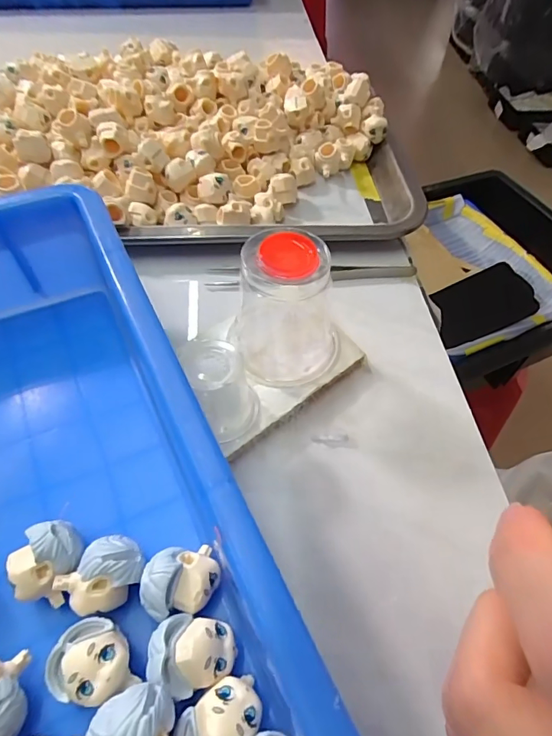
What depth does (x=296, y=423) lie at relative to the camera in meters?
0.224

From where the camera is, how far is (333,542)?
190 millimetres

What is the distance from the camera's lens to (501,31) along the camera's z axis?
6.573 feet

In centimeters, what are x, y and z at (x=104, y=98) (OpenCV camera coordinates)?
(-12.3, -19.6, 33.4)

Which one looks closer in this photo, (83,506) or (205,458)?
(205,458)

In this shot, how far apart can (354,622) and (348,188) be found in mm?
306

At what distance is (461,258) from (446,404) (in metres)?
0.459

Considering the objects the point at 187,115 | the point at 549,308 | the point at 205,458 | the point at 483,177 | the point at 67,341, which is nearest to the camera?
the point at 205,458

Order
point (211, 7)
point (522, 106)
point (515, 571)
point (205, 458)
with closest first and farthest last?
point (515, 571) < point (205, 458) < point (211, 7) < point (522, 106)

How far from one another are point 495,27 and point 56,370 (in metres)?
2.707

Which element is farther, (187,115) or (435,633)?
(187,115)

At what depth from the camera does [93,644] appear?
5.70 inches

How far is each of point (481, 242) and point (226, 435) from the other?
0.568 meters

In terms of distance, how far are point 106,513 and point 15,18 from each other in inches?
24.60

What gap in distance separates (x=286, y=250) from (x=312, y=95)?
226 millimetres

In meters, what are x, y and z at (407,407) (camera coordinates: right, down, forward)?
(0.071, 0.021, 0.233)

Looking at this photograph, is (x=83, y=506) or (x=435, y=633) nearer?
(x=435, y=633)

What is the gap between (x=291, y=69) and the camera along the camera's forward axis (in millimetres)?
388

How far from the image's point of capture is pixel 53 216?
23.3cm

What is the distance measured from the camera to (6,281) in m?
0.248

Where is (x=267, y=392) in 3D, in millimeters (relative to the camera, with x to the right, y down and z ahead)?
(-3, 13, 226)

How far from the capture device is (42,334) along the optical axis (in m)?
0.253

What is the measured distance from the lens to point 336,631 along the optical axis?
0.169 meters
